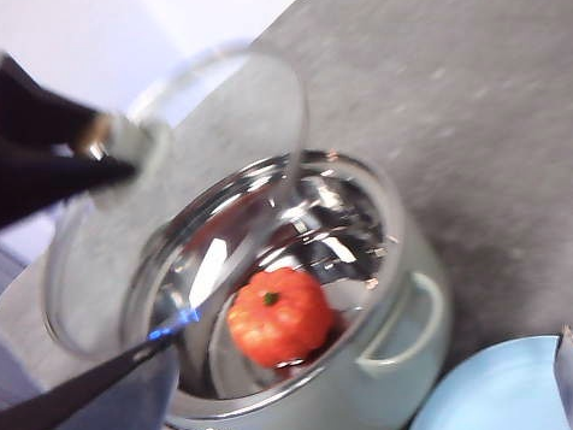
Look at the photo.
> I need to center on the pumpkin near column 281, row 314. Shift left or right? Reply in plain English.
Compared with the jaws, the pumpkin near column 281, row 314 is off to the left.
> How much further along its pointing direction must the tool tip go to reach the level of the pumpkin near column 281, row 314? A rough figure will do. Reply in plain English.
Depth-wise, along the approach, the pumpkin near column 281, row 314 lies in front of the fingers by 24 centimetres.
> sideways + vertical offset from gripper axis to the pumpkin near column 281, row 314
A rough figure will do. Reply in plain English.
To line the gripper up with the pumpkin near column 281, row 314 in its own frame, it should move 6 centimetres to the left and 12 centimetres down.
